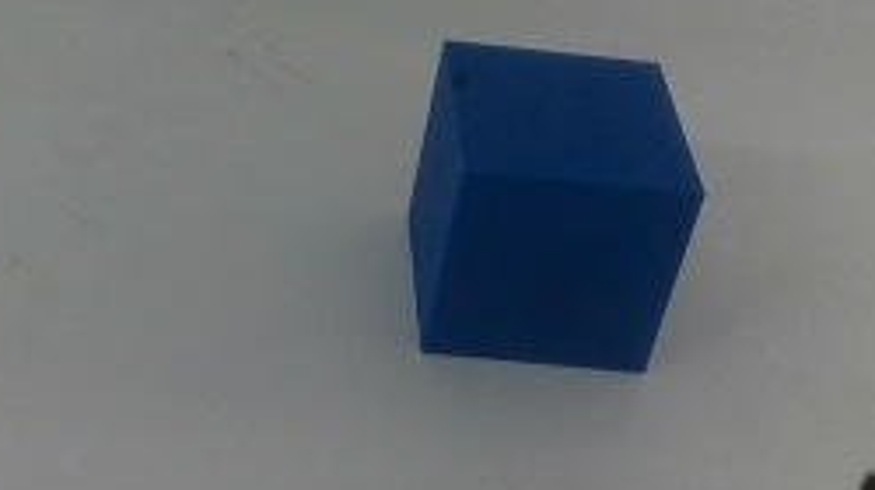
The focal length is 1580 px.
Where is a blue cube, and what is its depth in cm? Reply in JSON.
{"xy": [554, 208], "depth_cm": 33.0}
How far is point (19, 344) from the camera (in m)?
0.344
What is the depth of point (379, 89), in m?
0.444
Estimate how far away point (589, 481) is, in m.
0.332
